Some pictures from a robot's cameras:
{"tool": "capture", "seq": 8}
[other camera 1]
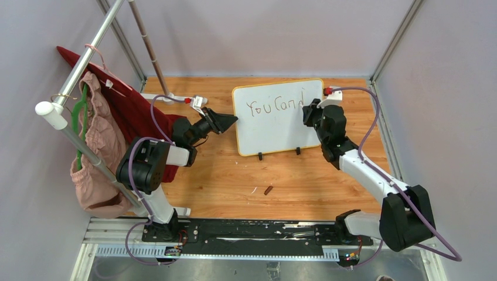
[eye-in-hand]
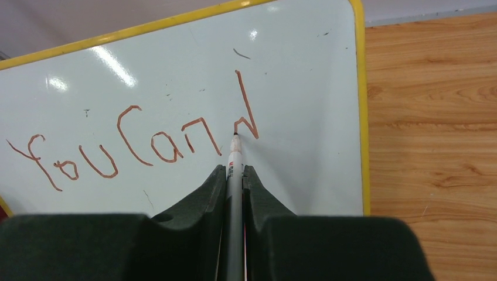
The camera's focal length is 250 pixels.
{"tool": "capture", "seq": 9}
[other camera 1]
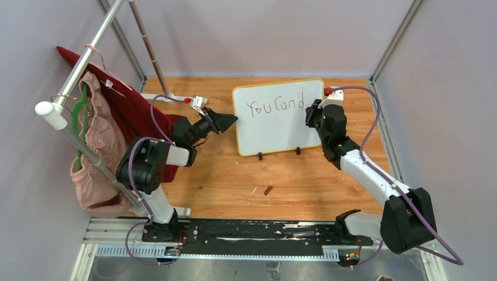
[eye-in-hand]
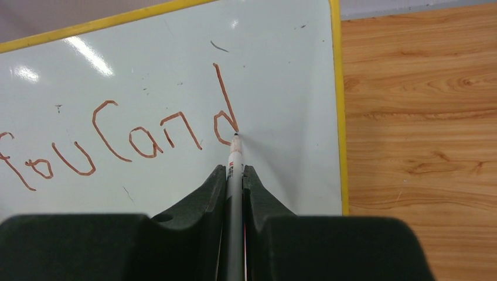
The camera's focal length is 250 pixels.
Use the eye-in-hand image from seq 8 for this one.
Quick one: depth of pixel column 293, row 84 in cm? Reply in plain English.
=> Pixel column 293, row 84 sits about 17.1 centimetres away.
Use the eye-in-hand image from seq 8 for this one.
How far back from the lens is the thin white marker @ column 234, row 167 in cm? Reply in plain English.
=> Close to 14.2 centimetres.
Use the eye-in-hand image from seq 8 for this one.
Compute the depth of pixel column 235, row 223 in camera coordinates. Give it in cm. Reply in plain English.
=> 10.0 centimetres, roughly.
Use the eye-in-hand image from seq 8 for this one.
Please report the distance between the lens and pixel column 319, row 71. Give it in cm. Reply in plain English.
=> 16.5 centimetres from the camera.
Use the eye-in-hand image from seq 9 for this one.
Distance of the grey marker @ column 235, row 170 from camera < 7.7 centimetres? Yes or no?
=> no
